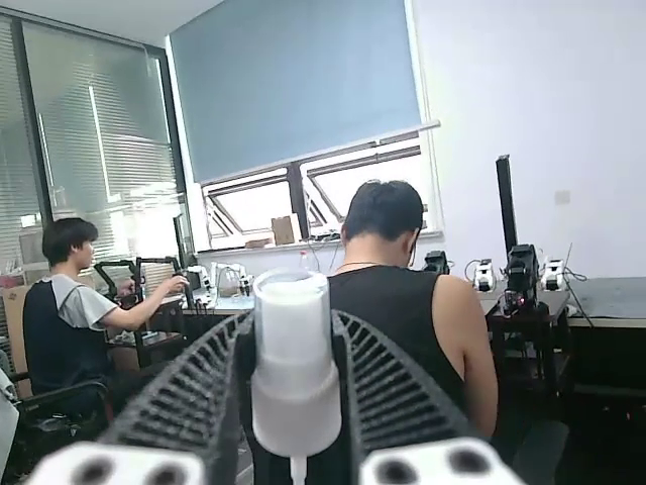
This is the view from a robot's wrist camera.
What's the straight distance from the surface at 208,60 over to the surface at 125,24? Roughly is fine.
About 0.6 m.
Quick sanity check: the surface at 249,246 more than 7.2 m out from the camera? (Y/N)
N.
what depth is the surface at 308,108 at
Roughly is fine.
About 2.6 m.
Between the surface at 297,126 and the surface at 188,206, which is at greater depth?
The surface at 188,206.
